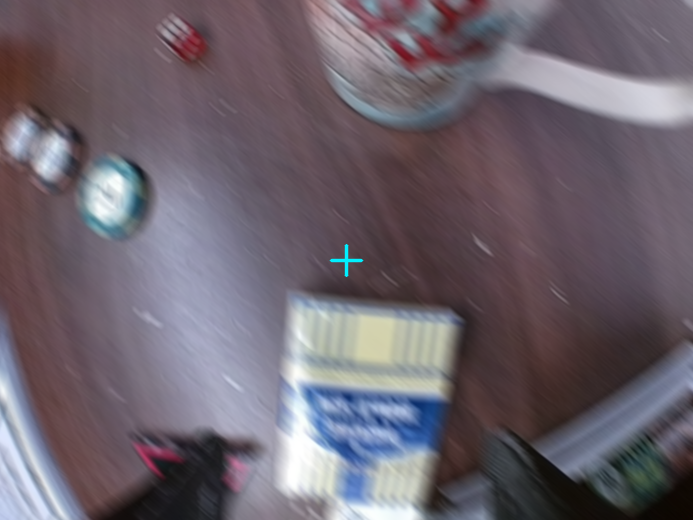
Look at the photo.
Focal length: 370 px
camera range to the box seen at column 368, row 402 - 138 millimetres
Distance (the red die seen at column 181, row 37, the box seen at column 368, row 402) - 193 millimetres
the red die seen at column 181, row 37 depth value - 150 millimetres
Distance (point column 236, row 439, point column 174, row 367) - 47 millimetres
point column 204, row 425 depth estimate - 159 millimetres
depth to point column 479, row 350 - 159 millimetres
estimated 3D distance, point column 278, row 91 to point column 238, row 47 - 38 millimetres
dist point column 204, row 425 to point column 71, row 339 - 91 millimetres
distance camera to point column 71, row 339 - 161 millimetres
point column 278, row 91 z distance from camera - 163 millimetres
